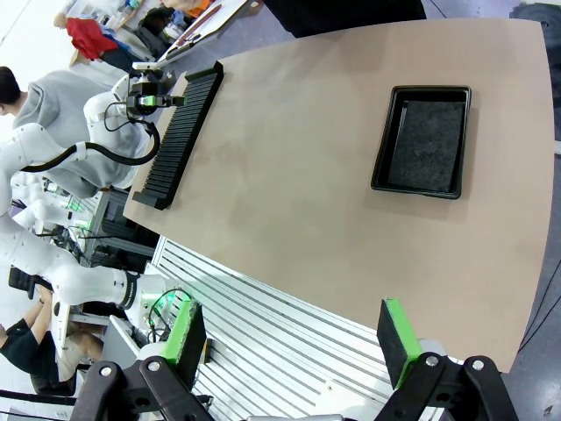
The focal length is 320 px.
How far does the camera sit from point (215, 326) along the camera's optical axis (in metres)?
0.830

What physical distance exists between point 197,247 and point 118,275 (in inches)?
14.65

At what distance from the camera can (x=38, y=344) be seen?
5.461ft

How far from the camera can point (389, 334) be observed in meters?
0.115

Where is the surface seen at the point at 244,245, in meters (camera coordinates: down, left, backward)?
(0.058, 0.075, -0.637)

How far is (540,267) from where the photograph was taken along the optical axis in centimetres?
30.7

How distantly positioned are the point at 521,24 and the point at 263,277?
699 millimetres

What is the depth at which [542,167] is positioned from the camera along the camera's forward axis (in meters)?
0.332

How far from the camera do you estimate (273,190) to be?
2.067ft

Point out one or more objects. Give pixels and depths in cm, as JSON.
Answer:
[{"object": "black tray", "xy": [425, 141], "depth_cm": 44.6}, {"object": "table", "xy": [289, 158], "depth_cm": 62.9}]

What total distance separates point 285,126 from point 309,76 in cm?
13.4

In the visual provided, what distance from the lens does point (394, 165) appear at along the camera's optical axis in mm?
469

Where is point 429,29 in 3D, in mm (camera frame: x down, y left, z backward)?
(-371, -292, -499)

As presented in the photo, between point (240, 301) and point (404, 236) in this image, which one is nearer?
point (404, 236)

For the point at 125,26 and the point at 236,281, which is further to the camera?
the point at 125,26

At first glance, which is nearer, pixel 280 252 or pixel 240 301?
pixel 280 252

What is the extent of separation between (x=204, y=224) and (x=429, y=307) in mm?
534

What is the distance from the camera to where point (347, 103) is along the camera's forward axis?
576 millimetres
